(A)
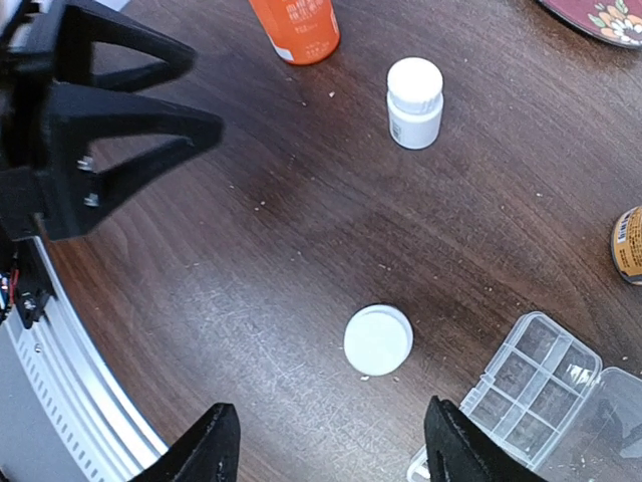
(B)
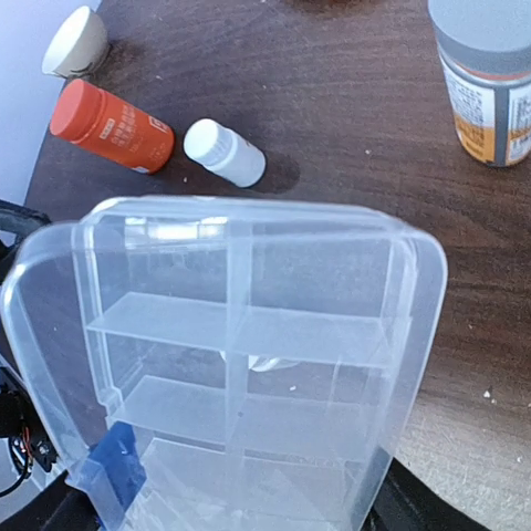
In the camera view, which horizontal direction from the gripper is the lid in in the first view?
Right

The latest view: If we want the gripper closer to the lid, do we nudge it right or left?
Right

